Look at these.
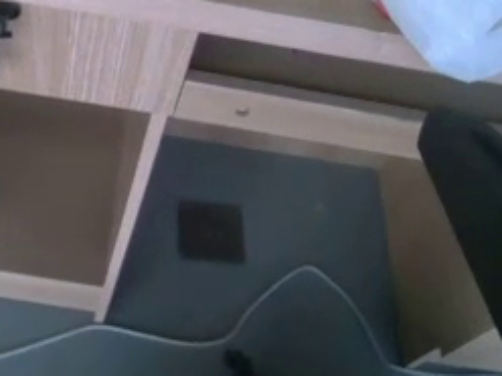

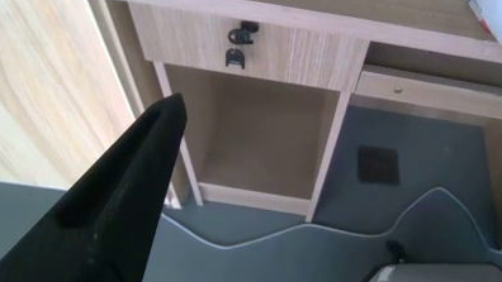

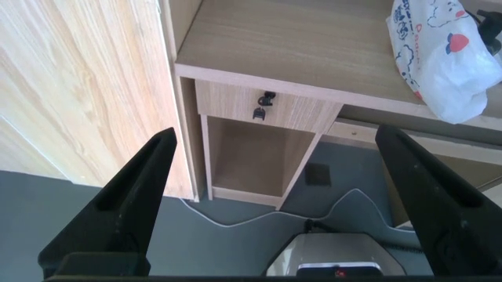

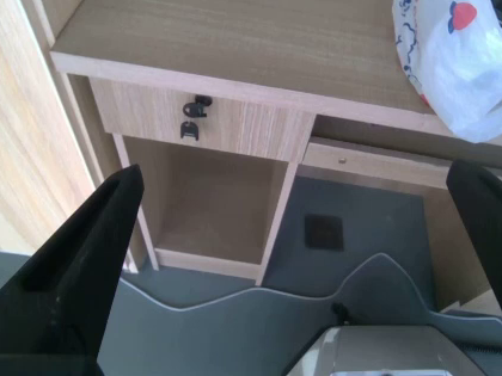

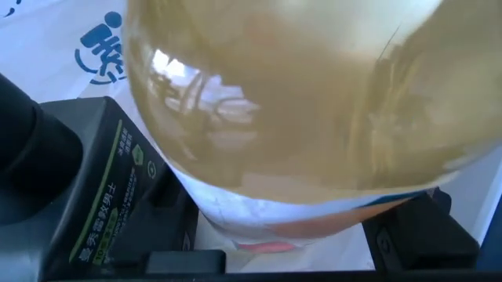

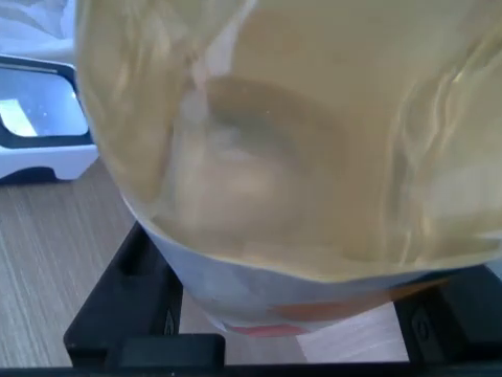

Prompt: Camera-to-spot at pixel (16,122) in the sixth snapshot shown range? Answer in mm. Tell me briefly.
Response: Somewhere near 262 mm.

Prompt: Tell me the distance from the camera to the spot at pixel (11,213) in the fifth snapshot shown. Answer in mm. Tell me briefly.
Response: That's 65 mm.

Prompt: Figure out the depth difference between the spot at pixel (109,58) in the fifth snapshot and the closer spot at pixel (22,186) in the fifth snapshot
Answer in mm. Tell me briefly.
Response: It's 97 mm farther away.

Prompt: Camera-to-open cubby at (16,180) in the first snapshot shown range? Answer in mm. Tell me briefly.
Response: Somewhere near 974 mm.

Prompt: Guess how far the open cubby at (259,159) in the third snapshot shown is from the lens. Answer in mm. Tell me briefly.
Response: I'd say 1030 mm.

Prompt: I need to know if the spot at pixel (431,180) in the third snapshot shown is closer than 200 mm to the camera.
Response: yep

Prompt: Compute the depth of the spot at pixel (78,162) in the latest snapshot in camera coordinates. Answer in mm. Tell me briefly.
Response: Looks like 314 mm.

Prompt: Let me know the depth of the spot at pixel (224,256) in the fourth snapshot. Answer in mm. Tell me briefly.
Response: The depth is 952 mm.

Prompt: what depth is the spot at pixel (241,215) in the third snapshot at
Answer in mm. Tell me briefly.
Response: Around 1026 mm.

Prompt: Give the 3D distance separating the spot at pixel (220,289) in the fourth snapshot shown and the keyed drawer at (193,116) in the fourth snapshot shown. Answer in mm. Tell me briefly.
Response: approx 645 mm

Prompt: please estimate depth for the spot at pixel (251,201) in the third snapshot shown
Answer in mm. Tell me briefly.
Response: Looks like 1032 mm.

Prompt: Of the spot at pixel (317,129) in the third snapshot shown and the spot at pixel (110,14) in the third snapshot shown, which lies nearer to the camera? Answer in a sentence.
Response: The spot at pixel (110,14) in the third snapshot shown is closer to the camera.

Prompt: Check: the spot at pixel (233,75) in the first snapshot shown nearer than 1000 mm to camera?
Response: yep

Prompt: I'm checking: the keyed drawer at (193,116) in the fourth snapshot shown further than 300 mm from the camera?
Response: yep

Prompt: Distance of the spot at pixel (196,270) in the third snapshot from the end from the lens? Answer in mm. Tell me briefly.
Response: I'd estimate 1050 mm.

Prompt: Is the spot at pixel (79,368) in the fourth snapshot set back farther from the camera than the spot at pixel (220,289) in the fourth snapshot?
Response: nope

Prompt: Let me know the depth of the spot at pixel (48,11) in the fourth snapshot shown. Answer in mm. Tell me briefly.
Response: Around 441 mm.

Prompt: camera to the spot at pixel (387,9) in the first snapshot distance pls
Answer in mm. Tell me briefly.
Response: I'd say 460 mm.

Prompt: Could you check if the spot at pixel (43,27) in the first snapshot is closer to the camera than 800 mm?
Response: yep

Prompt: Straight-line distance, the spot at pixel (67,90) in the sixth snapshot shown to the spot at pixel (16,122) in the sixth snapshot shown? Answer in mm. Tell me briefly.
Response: About 64 mm.

